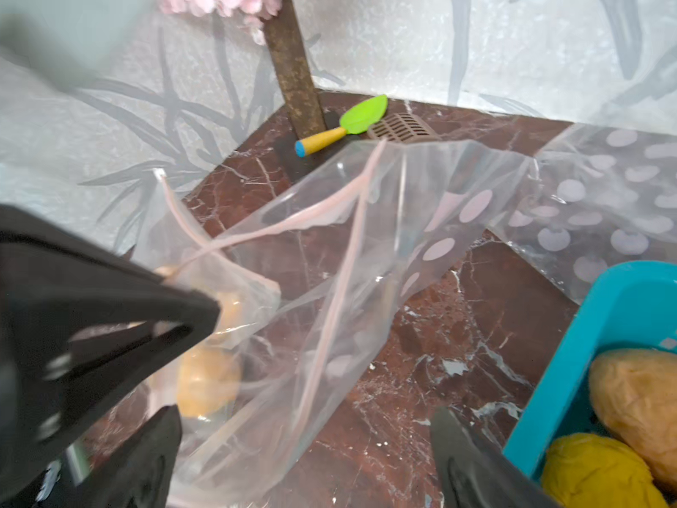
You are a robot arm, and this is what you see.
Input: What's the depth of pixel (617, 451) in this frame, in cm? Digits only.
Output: 20.1
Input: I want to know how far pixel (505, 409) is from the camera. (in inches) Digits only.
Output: 10.5
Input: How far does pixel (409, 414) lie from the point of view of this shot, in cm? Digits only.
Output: 27.6
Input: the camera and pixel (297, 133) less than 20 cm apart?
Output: no
